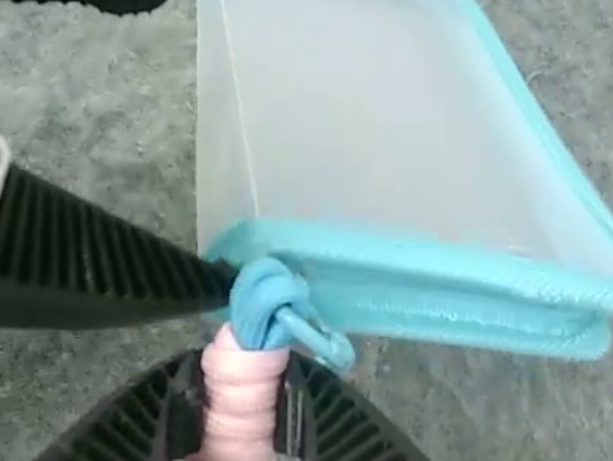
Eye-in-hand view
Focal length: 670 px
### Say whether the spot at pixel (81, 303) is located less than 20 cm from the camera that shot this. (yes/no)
yes

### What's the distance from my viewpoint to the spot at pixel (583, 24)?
It's 34.6 cm away.

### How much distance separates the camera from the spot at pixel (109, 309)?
It's about 11.4 cm away.

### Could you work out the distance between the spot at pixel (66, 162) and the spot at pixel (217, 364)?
Somewhere around 16.8 cm.

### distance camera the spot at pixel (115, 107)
Its depth is about 26.8 cm.

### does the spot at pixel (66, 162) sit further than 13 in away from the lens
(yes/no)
no

